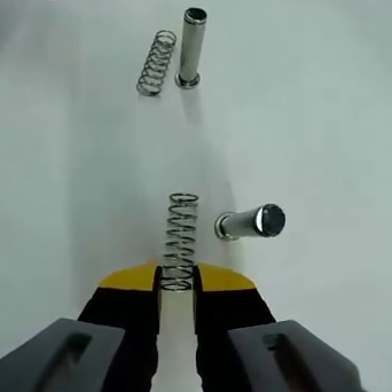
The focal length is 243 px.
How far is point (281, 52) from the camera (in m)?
0.174
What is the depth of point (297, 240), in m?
0.127
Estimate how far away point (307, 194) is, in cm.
13.7
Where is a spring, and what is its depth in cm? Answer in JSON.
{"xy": [182, 227], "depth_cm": 13.0}
